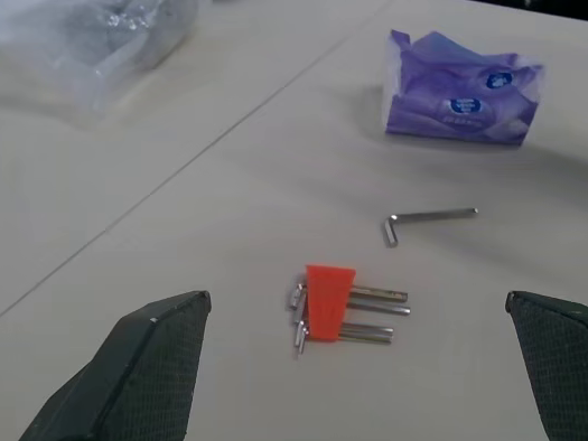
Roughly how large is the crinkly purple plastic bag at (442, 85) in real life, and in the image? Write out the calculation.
Actual span ≈ 12.6 cm
Edges: (385, 80), (539, 95)
Span in the image = √((539 - 385)² + (95 - 80)²) = 155 px
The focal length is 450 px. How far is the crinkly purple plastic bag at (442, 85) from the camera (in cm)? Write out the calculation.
Distance from the camera = focal length · actual span / span in the image = 450 · 12.6 / 155 = 36.6 cm
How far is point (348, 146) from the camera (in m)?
0.370
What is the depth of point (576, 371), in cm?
7.7
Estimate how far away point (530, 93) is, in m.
0.358
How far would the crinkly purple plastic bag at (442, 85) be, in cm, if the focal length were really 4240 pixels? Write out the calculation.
Distance from the camera = focal length · actual span / span in the image = 4240 · 12.6 / 155 = 344.7 cm
